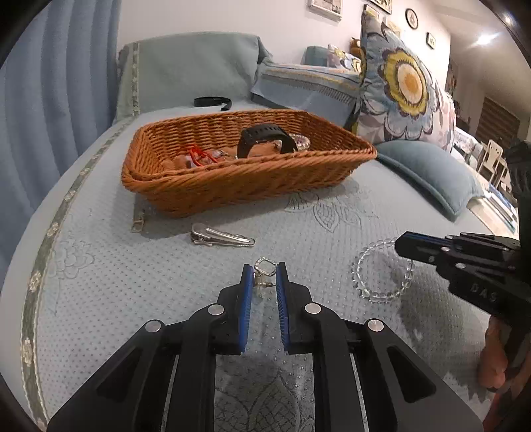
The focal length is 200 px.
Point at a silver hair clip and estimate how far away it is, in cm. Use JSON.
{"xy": [201, 234], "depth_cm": 16.5}
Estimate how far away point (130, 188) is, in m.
0.128
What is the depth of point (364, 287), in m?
0.146
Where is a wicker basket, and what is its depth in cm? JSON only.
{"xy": [329, 162], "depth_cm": 18.6}
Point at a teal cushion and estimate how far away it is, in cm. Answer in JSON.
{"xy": [432, 167], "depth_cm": 31.1}
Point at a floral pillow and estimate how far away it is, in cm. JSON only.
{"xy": [402, 102], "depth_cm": 34.2}
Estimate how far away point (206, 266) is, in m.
0.153
